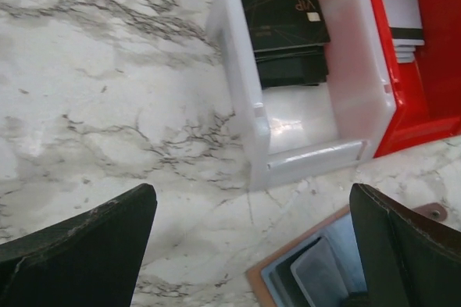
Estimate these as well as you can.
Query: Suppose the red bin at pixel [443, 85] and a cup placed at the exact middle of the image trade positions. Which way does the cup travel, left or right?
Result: right
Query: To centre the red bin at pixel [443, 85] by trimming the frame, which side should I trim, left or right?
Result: left
